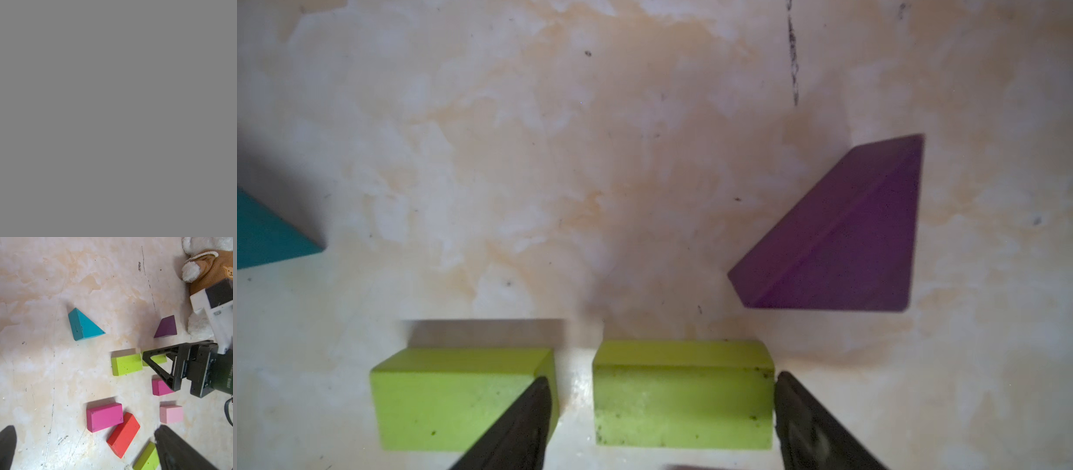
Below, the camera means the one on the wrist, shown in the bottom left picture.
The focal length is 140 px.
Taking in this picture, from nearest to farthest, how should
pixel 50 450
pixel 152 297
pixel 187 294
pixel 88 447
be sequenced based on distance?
pixel 50 450 < pixel 88 447 < pixel 152 297 < pixel 187 294

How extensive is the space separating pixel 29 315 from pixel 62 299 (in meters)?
0.06

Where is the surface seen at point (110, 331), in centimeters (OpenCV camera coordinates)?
(-1.3, -3.8, 26.5)

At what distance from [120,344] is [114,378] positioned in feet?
0.20

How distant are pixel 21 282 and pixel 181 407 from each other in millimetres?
380

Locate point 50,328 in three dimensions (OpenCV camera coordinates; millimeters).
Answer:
(-95, -33, 192)

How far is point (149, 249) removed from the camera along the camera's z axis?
367mm

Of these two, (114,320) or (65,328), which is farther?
(114,320)

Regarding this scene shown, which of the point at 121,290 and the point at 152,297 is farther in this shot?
the point at 152,297

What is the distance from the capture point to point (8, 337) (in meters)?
0.16

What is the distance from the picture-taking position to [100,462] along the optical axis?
22.9 cm

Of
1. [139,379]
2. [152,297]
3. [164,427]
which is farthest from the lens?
[152,297]

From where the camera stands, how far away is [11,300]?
0.16 m

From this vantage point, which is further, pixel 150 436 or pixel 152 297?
pixel 152 297

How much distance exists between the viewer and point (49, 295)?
0.20 m

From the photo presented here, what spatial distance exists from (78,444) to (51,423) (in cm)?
5.5

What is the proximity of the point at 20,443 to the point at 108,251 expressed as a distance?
1.069ft

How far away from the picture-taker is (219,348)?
0.23 meters

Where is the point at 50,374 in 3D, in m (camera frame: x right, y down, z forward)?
(-0.092, 0.028, 0.188)

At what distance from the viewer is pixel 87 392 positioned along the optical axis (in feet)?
0.74

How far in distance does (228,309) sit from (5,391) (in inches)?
11.88

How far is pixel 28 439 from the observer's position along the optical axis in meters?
0.16

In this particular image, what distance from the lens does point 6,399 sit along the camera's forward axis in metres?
0.15
